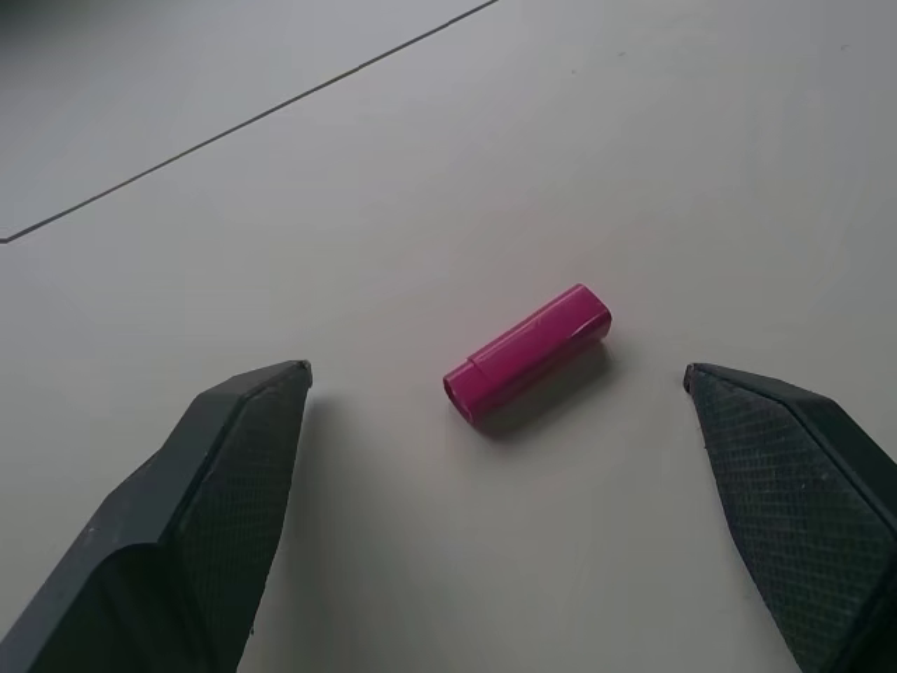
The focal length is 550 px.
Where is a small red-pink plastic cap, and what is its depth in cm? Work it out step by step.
Pixel: (575, 321)
Endpoints: (453, 403), (602, 302)
Span in the image = √((602 - 453)² + (403 - 302)²) = 180 px
Real span ≈ 3.3 cm
Depth = focal length × real span / span in the image = 550 × 3.3 / 180 = 10.1 cm
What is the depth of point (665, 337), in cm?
10.8
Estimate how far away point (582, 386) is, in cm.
10.5
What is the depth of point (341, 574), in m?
0.091
